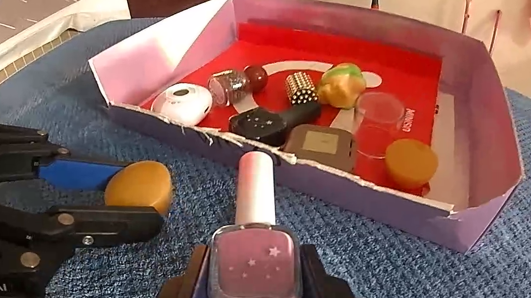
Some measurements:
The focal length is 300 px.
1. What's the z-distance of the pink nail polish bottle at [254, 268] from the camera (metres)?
The pink nail polish bottle at [254, 268] appears at a camera distance of 0.104 metres.
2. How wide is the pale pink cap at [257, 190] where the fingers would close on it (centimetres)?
The breadth of the pale pink cap at [257, 190] is about 1.7 centimetres.
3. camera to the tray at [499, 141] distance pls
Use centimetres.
In this image, the depth of the tray at [499, 141] is roughly 14.1 centimetres.
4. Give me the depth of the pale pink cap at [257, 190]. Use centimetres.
Relative to the camera, the pale pink cap at [257, 190] sits at a depth of 13.2 centimetres.
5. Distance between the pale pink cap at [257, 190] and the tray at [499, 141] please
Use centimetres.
The distance from the pale pink cap at [257, 190] to the tray at [499, 141] is 15.4 centimetres.
